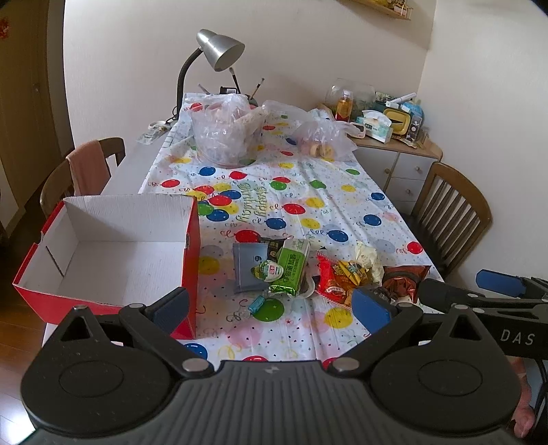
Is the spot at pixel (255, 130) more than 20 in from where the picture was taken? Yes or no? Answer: Yes
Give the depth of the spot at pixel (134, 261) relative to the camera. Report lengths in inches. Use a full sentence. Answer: From where the picture was taken, the spot at pixel (134, 261) is about 16.2 in away.
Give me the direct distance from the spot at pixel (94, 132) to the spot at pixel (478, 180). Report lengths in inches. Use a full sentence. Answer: From the spot at pixel (94, 132) to the spot at pixel (478, 180) it is 70.0 in.
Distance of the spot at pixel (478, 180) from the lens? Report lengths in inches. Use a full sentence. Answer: Looking through the camera, the spot at pixel (478, 180) is about 32.6 in away.
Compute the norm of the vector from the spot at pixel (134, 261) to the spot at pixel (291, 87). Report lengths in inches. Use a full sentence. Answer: As the crow flies, the spot at pixel (134, 261) to the spot at pixel (291, 87) is 39.1 in.
